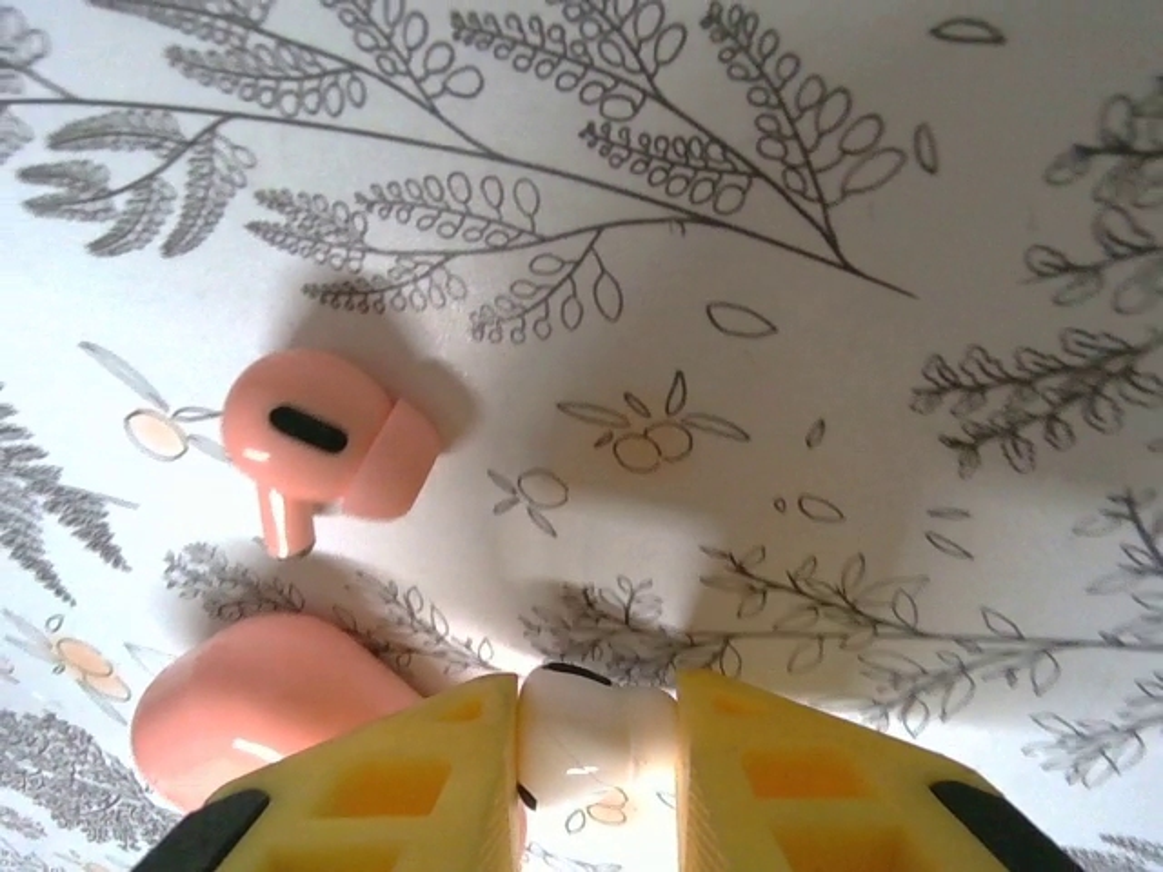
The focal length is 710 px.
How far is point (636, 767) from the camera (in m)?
0.084
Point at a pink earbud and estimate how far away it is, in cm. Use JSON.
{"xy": [313, 427], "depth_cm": 6.8}
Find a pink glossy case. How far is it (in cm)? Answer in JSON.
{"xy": [277, 685], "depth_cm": 9.1}
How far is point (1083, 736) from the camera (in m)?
0.086
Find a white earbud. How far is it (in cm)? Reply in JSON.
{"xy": [595, 736], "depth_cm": 8.2}
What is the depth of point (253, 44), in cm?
6.1
